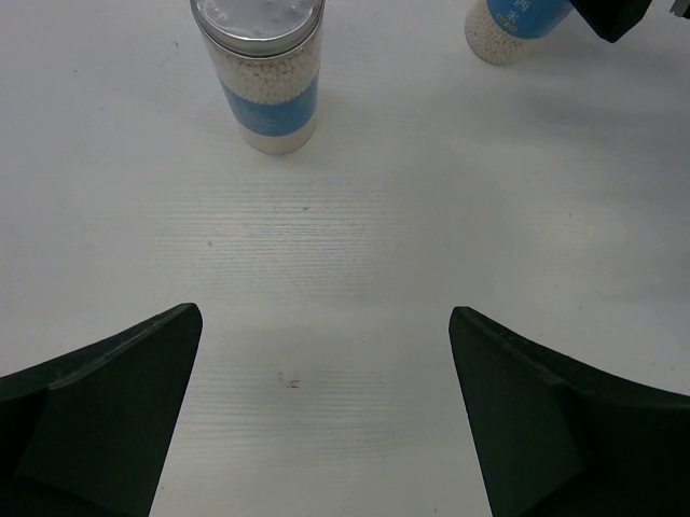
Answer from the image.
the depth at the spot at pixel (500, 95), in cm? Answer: That's 33.3 cm.
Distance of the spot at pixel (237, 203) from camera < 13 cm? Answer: No
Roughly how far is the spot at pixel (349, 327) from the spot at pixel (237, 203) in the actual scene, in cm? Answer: That's roughly 12.3 cm.
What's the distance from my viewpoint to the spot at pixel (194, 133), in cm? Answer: The camera is 30.9 cm from the spot at pixel (194, 133).
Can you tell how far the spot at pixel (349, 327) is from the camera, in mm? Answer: The spot at pixel (349, 327) sits about 312 mm away.
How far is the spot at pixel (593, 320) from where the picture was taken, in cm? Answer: About 33.0 cm.
